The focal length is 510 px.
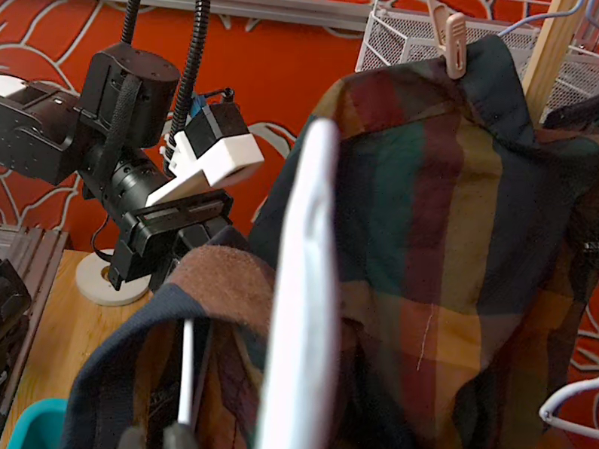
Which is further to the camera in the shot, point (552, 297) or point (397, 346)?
point (552, 297)

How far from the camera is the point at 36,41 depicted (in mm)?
681

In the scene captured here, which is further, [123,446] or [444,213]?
[444,213]

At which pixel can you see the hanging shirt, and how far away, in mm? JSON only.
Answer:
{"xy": [438, 209], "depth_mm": 513}

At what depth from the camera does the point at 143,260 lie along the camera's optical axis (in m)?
0.361

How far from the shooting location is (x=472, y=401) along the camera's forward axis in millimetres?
566

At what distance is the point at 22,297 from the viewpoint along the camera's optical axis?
0.549m

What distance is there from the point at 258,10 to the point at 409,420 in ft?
1.683

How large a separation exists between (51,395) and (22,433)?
17.2cm

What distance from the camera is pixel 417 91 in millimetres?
465

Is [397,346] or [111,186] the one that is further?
[397,346]

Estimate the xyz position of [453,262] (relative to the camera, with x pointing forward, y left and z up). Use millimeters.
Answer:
(527, -130, -29)

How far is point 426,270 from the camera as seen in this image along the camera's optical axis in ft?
1.749

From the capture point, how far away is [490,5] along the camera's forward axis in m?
0.802

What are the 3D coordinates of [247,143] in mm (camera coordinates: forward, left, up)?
(332, 36, 50)

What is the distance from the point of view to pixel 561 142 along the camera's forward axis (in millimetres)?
516

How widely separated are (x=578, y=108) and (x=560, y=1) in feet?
0.314

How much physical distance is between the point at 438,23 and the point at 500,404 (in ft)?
1.314
